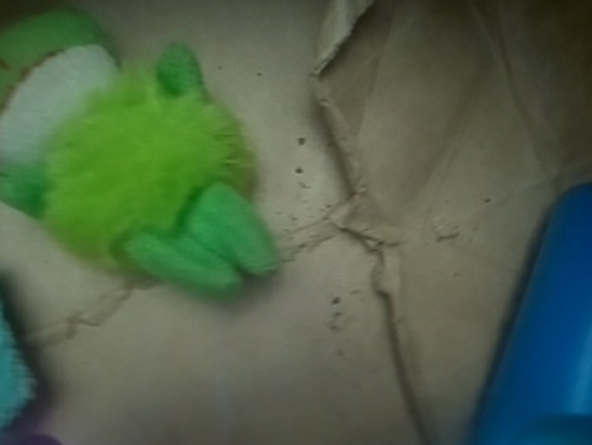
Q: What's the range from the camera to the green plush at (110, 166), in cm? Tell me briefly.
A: The green plush at (110, 166) is at a depth of 10.8cm.
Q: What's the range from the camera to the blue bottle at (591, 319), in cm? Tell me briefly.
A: The blue bottle at (591, 319) is at a depth of 12.2cm.
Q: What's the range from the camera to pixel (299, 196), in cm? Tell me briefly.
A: Pixel (299, 196) is at a depth of 14.7cm.
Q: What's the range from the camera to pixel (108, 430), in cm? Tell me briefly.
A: Pixel (108, 430) is at a depth of 13.0cm.
